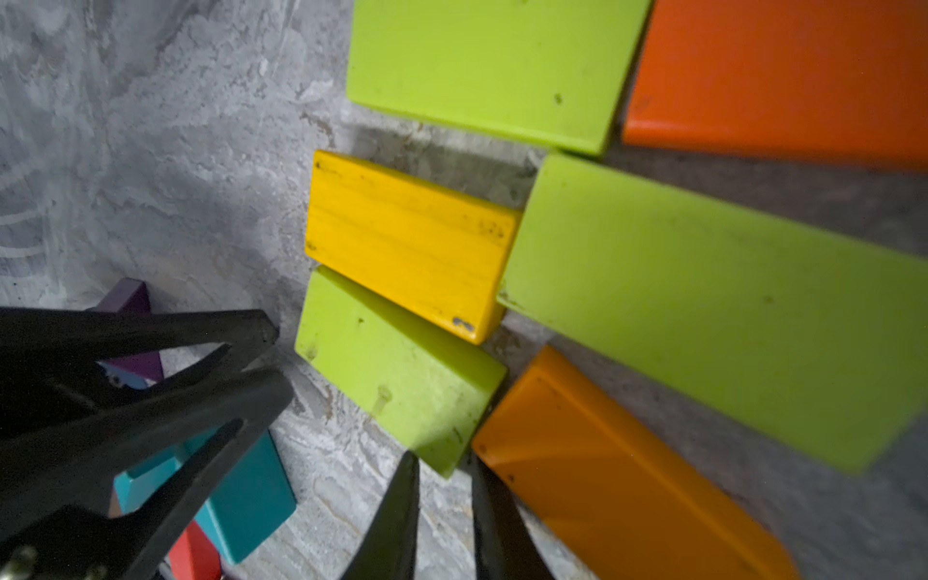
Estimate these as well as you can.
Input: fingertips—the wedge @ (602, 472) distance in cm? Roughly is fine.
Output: 4
